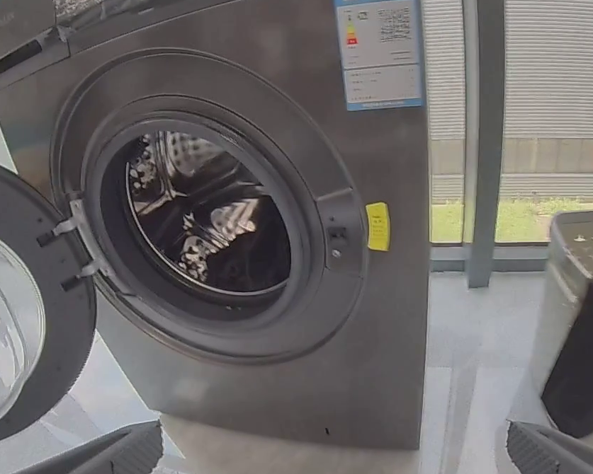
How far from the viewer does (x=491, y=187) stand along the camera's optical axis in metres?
0.81

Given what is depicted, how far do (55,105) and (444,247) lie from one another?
3.222ft

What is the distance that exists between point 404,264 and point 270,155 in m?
0.18

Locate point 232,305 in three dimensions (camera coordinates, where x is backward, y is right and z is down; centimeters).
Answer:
(-58.2, -10.2, 10.9)

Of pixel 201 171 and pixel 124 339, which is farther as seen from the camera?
pixel 201 171

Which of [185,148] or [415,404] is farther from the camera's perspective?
[185,148]

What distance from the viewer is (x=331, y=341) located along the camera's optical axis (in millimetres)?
477

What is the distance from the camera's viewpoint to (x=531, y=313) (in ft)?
2.70

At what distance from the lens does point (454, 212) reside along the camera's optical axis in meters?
0.97

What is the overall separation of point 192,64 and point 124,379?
2.766 feet

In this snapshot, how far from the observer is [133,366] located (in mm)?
676

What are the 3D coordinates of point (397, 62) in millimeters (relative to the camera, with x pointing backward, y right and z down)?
(-286, 83, -148)

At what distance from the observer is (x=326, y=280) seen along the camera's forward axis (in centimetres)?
43.6

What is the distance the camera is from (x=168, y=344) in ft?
1.94

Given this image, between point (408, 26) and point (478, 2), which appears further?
point (478, 2)

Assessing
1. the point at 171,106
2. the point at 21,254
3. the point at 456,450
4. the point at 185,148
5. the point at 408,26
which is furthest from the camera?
the point at 185,148

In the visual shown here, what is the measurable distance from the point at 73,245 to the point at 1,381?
0.704ft

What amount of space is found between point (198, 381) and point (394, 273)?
427 millimetres

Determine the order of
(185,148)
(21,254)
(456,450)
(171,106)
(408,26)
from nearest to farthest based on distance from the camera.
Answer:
(408,26) < (171,106) < (21,254) < (456,450) < (185,148)

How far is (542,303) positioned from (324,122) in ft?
1.86

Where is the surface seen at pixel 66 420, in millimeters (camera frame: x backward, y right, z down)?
(-783, -582, 454)

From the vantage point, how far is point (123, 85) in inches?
14.76

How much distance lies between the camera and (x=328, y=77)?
12.18 inches
